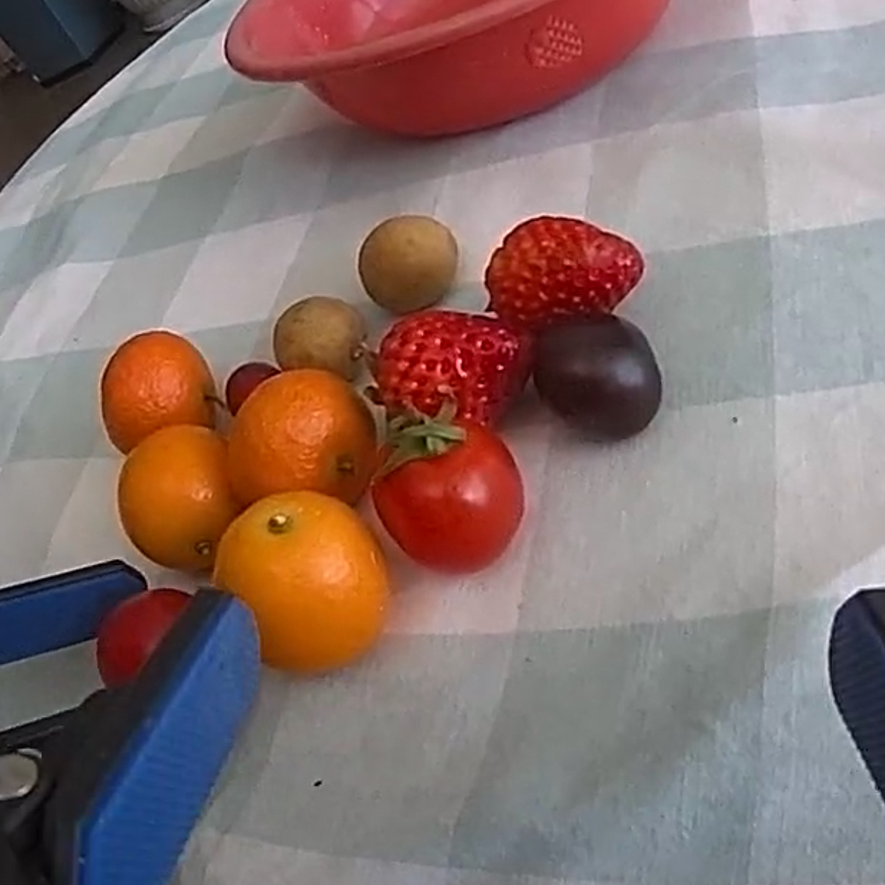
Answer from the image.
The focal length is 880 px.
**Question:** Scanning the photo from top to bottom, which of the red fruit at (x=554, y=268) or the orange fruit at (x=300, y=560) would you reach last?
**Answer:** the orange fruit

**Question:** Along the image's horizontal, which way should someone push the red fruit at (x=554, y=268) to move it toward the orange fruit at (x=300, y=560), left or right?
**Answer:** left

**Question:** Sliding the orange fruit at (x=300, y=560) toward the red fruit at (x=554, y=268)? Push it right or left, as the camera sees it?
**Answer:** right

